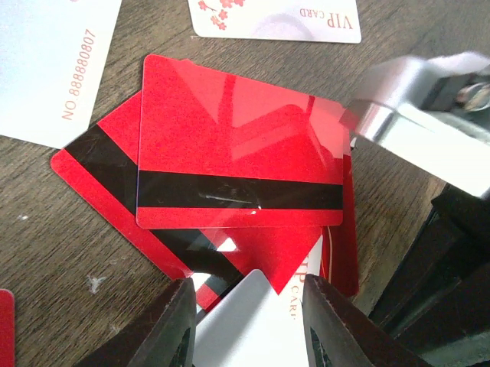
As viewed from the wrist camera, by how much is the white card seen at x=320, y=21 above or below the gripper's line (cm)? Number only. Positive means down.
-8.2
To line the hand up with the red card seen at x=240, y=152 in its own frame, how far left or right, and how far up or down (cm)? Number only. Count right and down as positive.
(-0.3, -3.7)
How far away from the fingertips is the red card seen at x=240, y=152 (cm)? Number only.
4.9
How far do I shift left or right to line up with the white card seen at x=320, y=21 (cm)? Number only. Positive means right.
+3.1
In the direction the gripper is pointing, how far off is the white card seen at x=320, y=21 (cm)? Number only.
7.7
